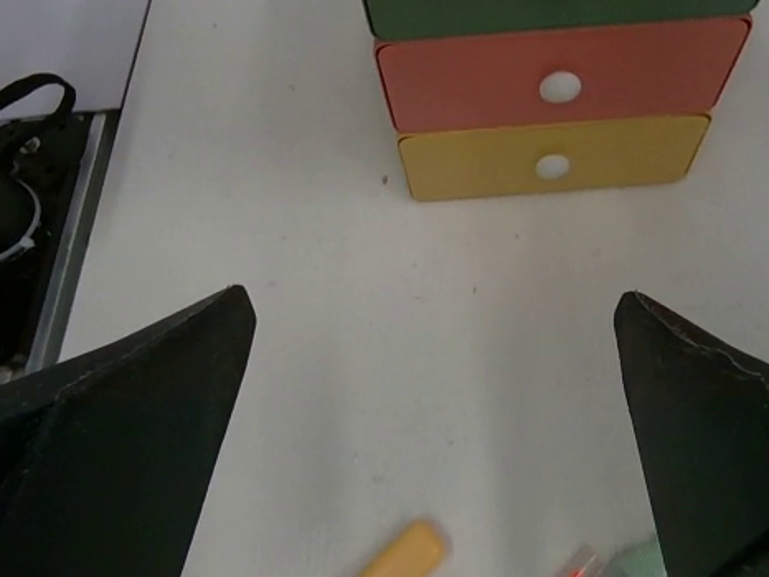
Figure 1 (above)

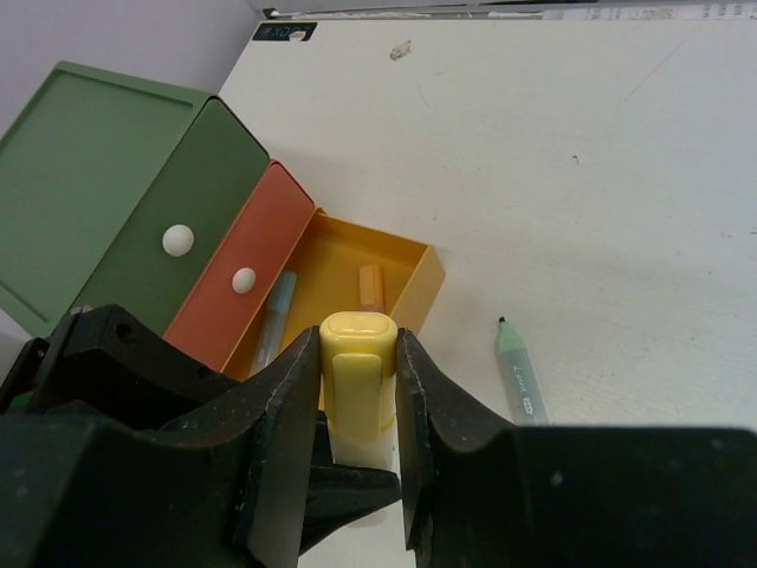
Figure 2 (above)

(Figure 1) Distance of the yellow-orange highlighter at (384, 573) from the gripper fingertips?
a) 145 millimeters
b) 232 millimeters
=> b
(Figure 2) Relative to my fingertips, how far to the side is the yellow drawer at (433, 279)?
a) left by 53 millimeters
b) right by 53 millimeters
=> b
